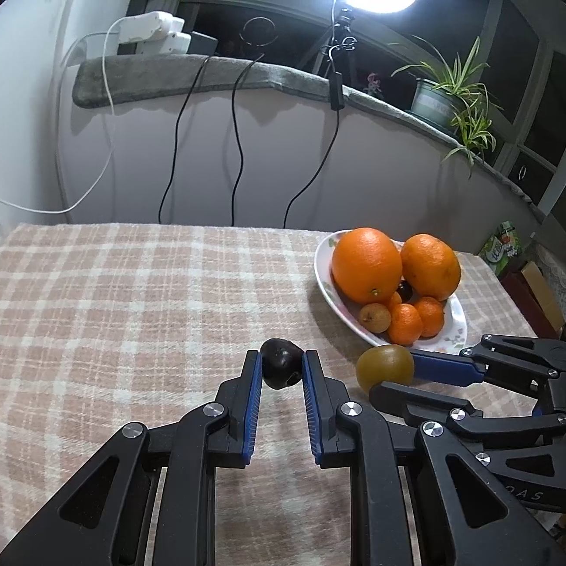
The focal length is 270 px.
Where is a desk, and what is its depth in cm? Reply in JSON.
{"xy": [113, 305], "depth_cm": 18.5}
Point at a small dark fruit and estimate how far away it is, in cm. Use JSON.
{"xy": [281, 362], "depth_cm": 12.1}
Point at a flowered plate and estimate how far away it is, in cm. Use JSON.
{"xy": [457, 322], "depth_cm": 23.9}
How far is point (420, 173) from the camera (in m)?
0.497
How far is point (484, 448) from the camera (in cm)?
7.3
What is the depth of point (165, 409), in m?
0.146
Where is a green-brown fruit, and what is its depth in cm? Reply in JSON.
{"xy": [384, 367], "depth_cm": 12.8}
